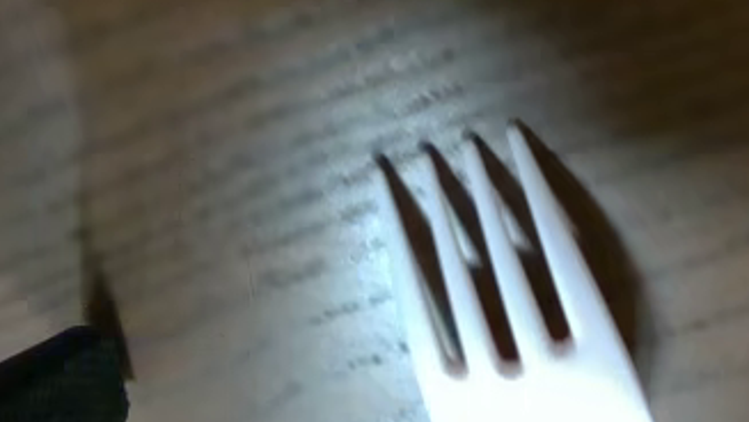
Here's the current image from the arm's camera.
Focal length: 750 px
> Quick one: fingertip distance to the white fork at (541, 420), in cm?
about 1.3 centimetres
